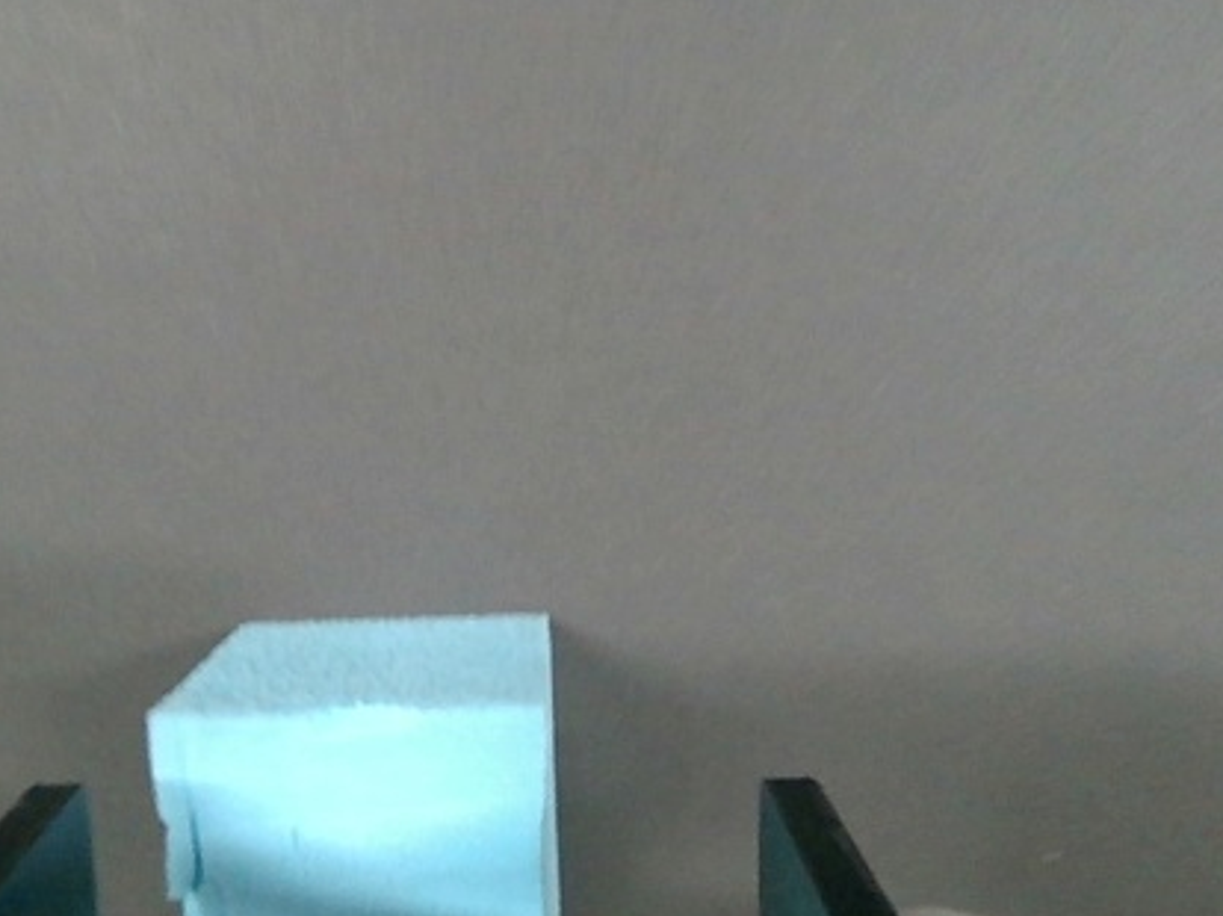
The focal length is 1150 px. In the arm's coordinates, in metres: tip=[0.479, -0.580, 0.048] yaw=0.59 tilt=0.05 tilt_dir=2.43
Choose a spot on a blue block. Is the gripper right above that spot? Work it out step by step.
Blue block: at (361, 855)
Spot straight below the gripper: (430, 856)
Offset right in the picture ≈ -0.009 m
Offset up in the picture ≈ 0.003 m
Picture right, in the arm's axes = (cos(yaw), sin(yaw)) = (cos(0.59), sin(0.59)) = (0.831, 0.556)
Picture up, in the arm's axes = (-sin(yaw), cos(yaw)) = (-0.556, 0.831)
Move = offset right * picture right + offset up * picture up = -0.009 * (0.831, 0.556) + 0.003 * (-0.556, 0.831) = (-0.009, -0.003) m
New position = tip + move = (0.479, -0.580) + (-0.009, -0.003) = (0.470, -0.583) m
Distance to move = sqrt((-0.009)^2 + (-0.003)^2) = 0.009 m
Lined up (within 0.02 m)? 0.009 < 0.02, so yes
